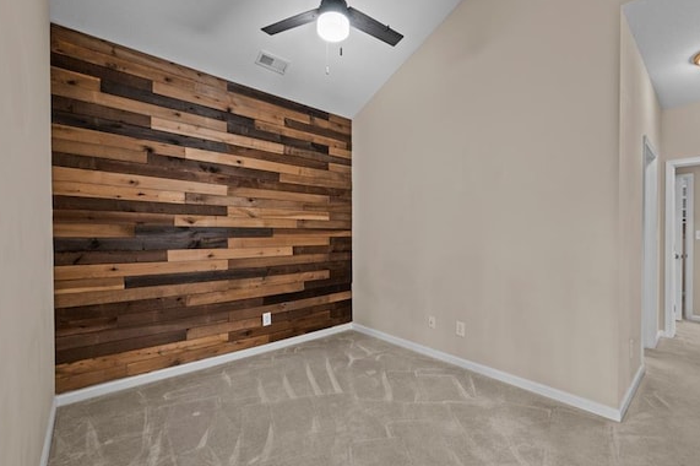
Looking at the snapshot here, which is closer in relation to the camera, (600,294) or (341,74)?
(600,294)

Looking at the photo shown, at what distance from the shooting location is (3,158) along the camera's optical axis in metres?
1.16

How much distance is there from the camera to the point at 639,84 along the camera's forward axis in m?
2.60

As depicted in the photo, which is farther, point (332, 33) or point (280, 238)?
point (280, 238)

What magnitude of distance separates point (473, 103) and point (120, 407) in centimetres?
371

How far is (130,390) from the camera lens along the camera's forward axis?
2.67 m

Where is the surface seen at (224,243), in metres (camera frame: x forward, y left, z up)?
(3.20, 1.19, -0.10)

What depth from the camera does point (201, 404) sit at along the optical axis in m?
2.46

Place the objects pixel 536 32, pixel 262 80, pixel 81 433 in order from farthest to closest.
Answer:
1. pixel 262 80
2. pixel 536 32
3. pixel 81 433

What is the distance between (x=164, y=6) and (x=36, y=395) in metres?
2.62

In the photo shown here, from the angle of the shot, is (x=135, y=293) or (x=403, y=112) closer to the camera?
(x=135, y=293)

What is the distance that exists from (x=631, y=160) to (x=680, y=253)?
3.29 metres

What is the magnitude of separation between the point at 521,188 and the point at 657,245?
2.18 metres

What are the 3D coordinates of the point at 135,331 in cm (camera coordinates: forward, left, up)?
(276, 176, -81)

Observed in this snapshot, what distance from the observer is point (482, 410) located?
7.63 ft

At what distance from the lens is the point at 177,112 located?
2947 mm

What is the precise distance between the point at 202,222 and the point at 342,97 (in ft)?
6.90

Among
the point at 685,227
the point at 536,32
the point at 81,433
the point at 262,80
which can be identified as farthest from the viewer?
the point at 685,227

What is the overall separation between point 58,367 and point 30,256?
4.42 feet

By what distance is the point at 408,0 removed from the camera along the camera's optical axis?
2.94 meters

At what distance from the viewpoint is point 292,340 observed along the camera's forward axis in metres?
3.69

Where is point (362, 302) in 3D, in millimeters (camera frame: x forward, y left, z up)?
(4161, -158, -867)

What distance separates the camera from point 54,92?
2.42 meters
